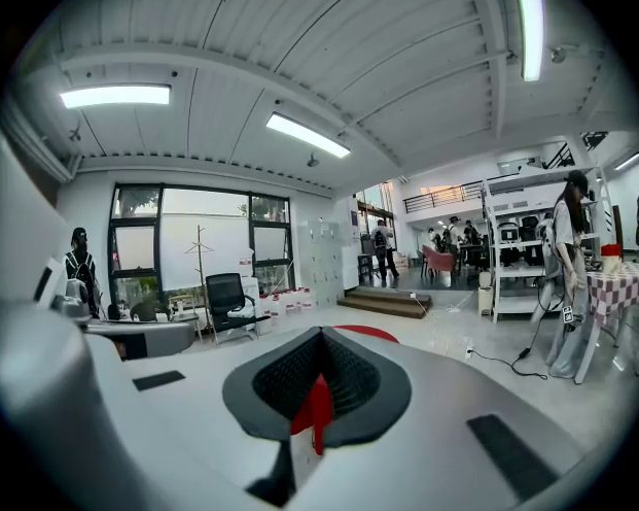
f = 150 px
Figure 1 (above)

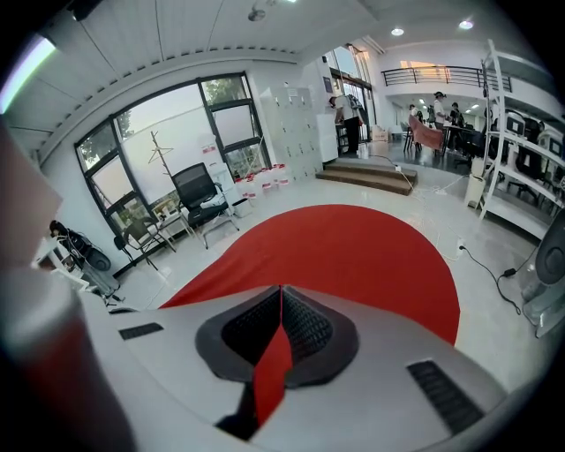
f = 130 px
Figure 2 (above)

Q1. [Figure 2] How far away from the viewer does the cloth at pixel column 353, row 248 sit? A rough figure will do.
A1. Around 26cm

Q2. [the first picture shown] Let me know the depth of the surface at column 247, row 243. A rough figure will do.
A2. Around 290cm

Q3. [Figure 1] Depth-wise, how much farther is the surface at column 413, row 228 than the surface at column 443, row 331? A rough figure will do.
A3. Around 359cm

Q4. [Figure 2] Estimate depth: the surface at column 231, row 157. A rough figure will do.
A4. Around 237cm

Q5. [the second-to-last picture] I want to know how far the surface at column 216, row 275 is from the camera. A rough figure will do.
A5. Around 189cm

